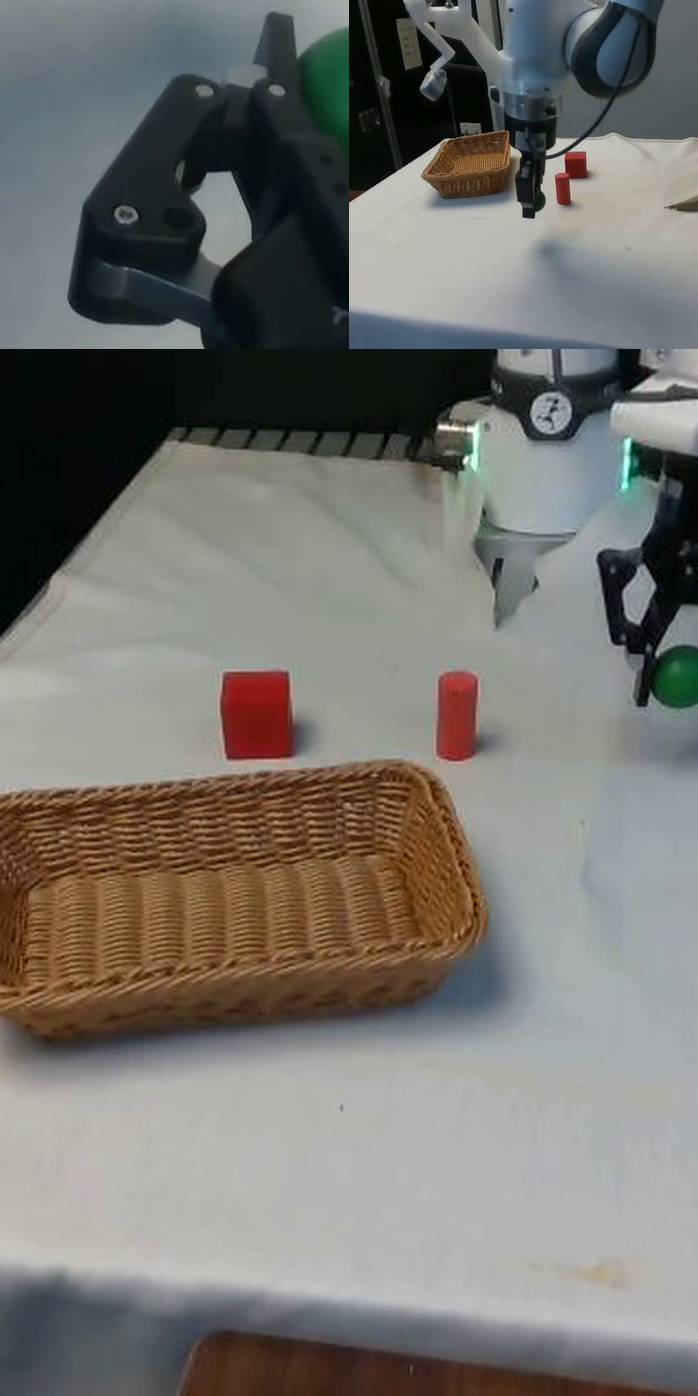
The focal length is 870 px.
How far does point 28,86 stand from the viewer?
0.321 m

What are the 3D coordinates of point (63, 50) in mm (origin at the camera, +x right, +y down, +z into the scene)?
(-39, -44, 313)

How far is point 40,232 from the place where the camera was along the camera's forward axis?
0.359 meters

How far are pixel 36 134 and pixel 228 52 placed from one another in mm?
79

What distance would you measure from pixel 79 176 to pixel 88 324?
7.9 cm

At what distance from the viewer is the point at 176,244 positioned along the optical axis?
0.148 m

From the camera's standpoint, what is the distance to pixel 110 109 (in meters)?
0.327

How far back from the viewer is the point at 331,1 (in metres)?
0.305

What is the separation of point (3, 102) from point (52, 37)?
0.032 metres

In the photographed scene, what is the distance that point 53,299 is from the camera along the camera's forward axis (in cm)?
37.9

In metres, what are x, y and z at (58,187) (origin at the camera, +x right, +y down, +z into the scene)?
(-0.045, 0.005, 0.347)

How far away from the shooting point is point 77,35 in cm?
31.0

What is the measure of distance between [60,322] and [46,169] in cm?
8.1

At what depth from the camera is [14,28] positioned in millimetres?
308

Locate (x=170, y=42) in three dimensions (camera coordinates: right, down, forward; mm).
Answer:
(-1, -47, 313)

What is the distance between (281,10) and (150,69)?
52mm

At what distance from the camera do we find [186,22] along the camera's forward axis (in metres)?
0.309
